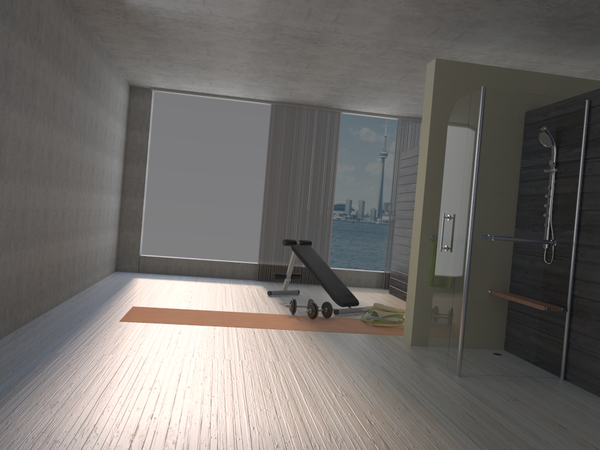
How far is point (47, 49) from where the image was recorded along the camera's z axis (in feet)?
13.6

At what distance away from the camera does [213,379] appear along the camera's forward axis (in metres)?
3.21

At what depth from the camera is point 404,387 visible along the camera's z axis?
133 inches

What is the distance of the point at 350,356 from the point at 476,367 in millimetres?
926

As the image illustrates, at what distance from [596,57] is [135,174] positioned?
19.8 feet

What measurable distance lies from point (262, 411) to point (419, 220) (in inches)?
96.1

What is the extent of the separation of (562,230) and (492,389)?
4.20ft

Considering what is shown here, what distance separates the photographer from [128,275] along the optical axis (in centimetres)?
745

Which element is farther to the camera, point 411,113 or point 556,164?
point 411,113

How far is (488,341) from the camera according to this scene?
3741 mm

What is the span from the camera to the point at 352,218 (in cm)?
3824

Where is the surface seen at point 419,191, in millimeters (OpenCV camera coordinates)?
(1065, -296, 4640)

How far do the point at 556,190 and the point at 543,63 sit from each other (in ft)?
6.59

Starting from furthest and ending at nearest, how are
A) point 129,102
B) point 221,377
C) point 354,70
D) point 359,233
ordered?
point 359,233, point 129,102, point 354,70, point 221,377

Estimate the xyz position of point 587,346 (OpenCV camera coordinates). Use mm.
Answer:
(2018, 852, 3642)

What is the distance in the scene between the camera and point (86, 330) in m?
4.13

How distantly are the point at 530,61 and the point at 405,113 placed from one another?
292 centimetres

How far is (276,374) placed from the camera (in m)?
3.41

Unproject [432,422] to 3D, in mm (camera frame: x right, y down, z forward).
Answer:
(715, 1063, 2801)

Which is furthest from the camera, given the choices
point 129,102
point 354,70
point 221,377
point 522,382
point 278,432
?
point 129,102

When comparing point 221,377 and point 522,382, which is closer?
point 221,377

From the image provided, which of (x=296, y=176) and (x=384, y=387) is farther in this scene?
(x=296, y=176)

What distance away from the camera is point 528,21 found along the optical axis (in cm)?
418
